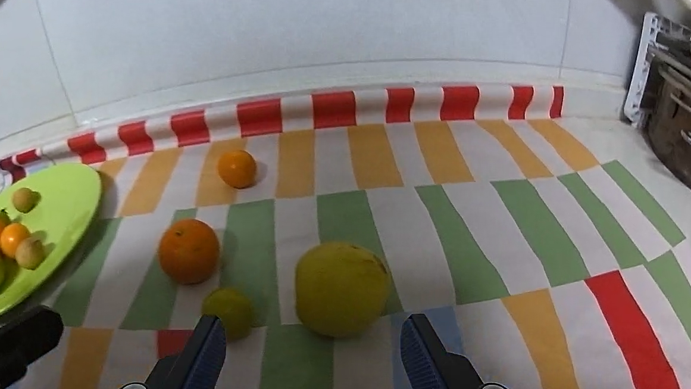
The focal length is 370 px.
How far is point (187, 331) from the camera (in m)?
0.20
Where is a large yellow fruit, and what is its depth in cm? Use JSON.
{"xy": [342, 284], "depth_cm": 17.1}
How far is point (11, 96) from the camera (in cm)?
32.2
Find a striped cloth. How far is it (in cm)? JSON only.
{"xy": [544, 265], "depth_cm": 21.2}
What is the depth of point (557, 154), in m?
0.30
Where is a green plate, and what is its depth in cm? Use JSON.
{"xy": [71, 190], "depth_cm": 31.6}
